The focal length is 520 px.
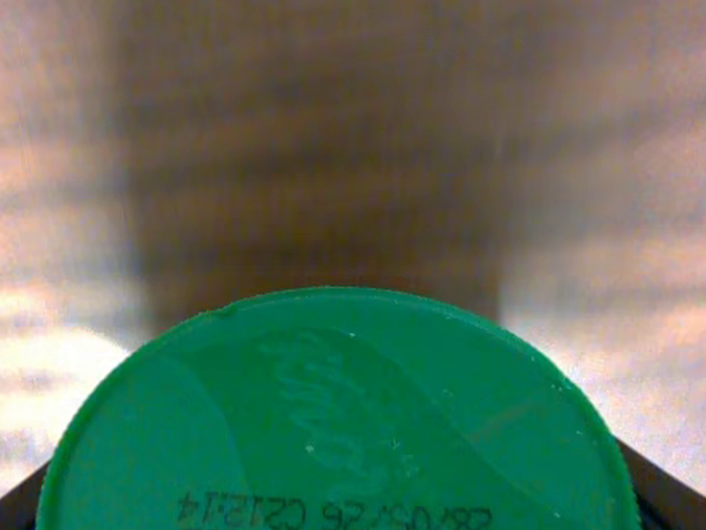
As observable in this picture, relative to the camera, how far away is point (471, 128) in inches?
3.94

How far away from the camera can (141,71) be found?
0.305 ft

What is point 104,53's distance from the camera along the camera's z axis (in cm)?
9.1

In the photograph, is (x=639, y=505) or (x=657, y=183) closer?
(x=639, y=505)

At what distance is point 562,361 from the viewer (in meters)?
0.116

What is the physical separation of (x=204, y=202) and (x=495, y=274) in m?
0.061

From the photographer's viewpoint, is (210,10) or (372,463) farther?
(210,10)

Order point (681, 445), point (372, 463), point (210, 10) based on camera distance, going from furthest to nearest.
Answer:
point (681, 445) → point (210, 10) → point (372, 463)

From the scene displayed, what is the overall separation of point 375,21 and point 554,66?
0.113 feet

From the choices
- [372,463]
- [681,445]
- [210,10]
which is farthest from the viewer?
[681,445]

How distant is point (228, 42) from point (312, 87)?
0.017 m

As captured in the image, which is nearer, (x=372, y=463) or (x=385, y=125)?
(x=372, y=463)

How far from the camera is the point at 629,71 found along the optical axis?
9.9 centimetres

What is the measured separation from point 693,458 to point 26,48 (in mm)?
167

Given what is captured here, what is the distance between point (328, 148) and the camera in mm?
100

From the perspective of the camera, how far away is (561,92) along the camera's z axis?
0.325 ft

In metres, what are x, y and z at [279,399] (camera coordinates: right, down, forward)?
(-0.009, 0.016, 0.061)

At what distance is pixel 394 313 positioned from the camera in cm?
6.7

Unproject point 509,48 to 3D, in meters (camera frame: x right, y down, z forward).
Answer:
(0.029, -0.040, 0.096)

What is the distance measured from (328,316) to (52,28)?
0.075 meters

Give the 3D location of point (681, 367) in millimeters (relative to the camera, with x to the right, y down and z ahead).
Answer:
(72, 22, 119)

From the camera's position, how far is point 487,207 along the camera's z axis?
105 millimetres

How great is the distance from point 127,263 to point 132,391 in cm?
4.9
